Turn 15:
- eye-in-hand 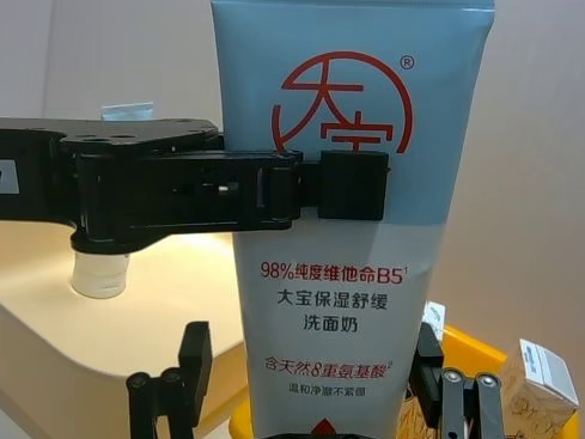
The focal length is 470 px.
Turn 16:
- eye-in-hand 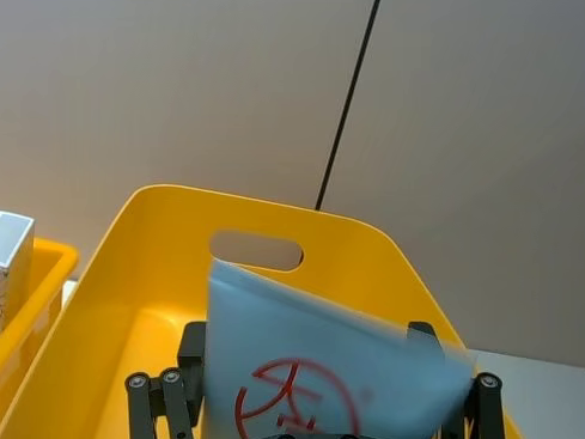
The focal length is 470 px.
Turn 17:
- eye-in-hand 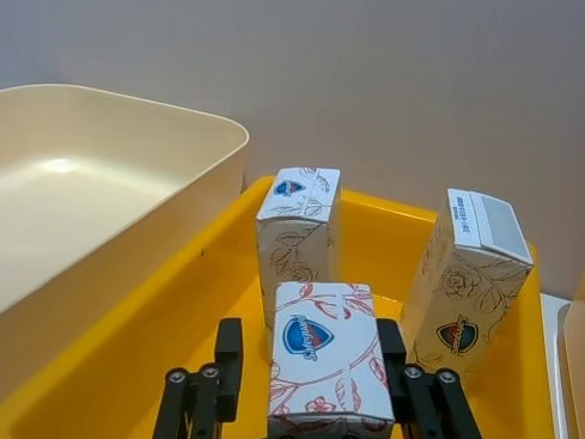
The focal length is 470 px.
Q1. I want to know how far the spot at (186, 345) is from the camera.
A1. Roughly 25.7cm from the viewpoint.

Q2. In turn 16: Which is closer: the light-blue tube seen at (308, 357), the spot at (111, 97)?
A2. The light-blue tube seen at (308, 357), by the look of it.

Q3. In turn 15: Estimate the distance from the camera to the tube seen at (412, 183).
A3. 12.9cm, roughly.

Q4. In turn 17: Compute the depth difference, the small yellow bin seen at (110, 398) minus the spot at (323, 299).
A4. I'd say 3.3cm.

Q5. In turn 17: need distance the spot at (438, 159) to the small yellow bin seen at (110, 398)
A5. I get 27.3cm.

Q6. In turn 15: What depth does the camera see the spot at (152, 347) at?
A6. Looks like 38.6cm.

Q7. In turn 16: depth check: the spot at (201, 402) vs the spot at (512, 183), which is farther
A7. Probably the spot at (512, 183).

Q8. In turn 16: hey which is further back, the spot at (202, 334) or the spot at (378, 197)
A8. My answer is the spot at (378, 197).

